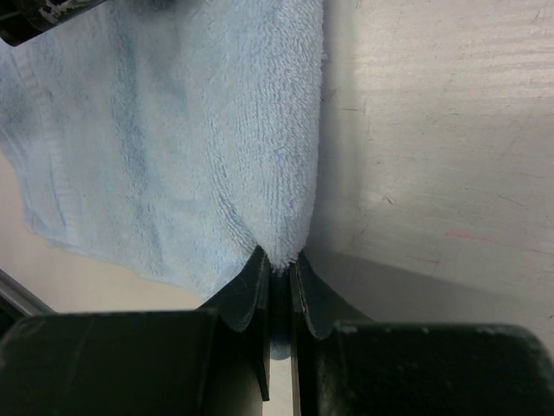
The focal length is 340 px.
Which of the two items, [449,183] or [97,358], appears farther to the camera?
[449,183]

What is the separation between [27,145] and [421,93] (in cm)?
29.9

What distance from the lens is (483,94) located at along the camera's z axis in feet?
0.341

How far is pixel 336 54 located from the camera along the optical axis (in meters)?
0.128

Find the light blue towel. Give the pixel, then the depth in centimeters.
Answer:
[174, 147], 17.5 centimeters

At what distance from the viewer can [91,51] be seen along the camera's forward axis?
0.636 ft

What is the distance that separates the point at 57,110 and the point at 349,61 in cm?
21.1

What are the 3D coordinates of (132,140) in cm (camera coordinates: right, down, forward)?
(-8.8, -4.2, 19.6)

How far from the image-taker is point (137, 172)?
200mm

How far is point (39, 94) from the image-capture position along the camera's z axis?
23.9cm

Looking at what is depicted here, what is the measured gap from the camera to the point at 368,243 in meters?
0.136

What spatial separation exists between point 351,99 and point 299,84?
20mm

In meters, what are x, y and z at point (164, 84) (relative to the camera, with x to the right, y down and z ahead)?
(-0.060, -0.064, 0.169)

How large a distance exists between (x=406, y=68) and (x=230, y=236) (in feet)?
0.327

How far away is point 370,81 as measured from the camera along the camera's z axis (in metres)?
0.123

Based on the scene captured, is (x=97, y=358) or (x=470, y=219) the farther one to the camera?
(x=470, y=219)

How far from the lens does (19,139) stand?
27.6cm

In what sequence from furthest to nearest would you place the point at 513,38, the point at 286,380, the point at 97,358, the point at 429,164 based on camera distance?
the point at 286,380
the point at 429,164
the point at 513,38
the point at 97,358
